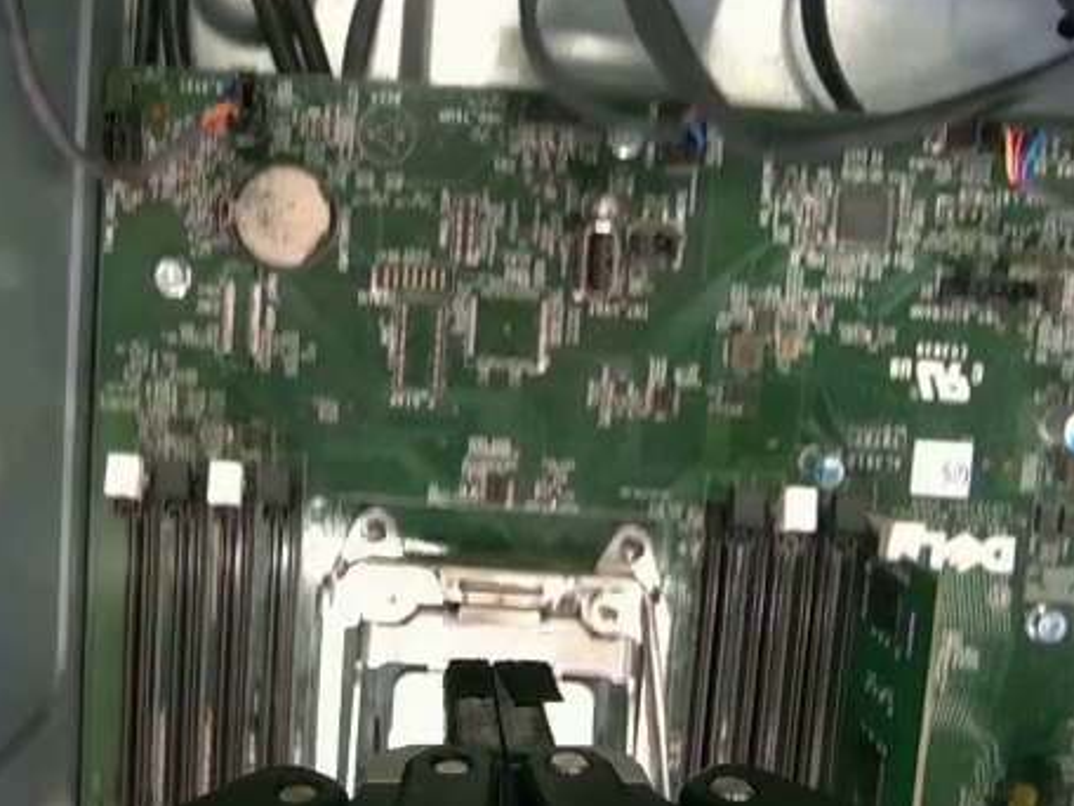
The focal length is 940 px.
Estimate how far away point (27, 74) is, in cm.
16.1
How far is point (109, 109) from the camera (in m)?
0.194
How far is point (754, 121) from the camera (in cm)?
20.0
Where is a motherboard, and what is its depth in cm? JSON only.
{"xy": [486, 340], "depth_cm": 20.5}
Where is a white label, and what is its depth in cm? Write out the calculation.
Position in the image: (943, 460)
Edge pixels: (912, 470), (971, 470)
Apparent span = 971 - 912 = 59 px
Real span ~ 1.3 cm
Depth = focal length * real span / apparent span = 940 * 1.3 / 59 = 20.7 cm
